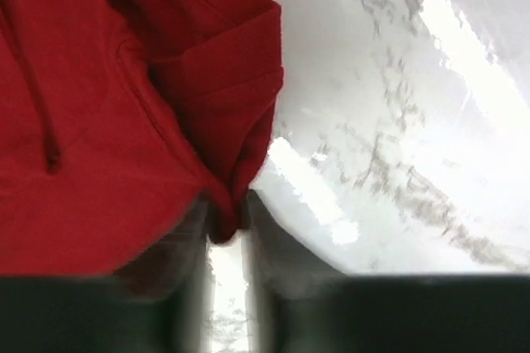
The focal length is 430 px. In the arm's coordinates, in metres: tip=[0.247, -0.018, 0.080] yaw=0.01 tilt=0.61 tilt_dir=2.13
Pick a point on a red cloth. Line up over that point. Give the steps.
Red cloth: at (76, 88)
Spot straight below the gripper: (265, 148)
Gap right in the picture: about -0.105 m
Gap up in the picture: about 0.018 m
Picture right, in the arm's axes = (cos(yaw), sin(yaw)) = (cos(0.01), sin(0.01)) = (1.000, 0.010)
Picture up, in the arm's axes = (-sin(yaw), cos(yaw)) = (-0.010, 1.000)
Move = gap right * picture right + gap up * picture up = -0.105 * (1.000, 0.010) + 0.018 * (-0.010, 1.000) = (-0.105, 0.017) m
New position = tip + move = (0.247, -0.018) + (-0.105, 0.017) = (0.142, -0.001) m
Distance to move = sqrt((-0.105)^2 + 0.017^2) = 0.106 m
Lined up before the move (within 0.02 m)? 0.106 >= 0.02, so no
